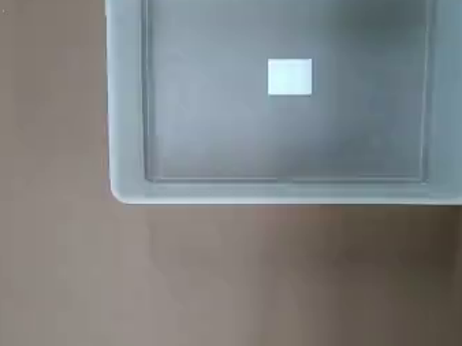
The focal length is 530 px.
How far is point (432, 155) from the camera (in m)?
0.554
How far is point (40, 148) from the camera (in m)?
0.566
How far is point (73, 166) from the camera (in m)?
0.568
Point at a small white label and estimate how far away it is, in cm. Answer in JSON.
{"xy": [289, 73], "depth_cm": 55.4}
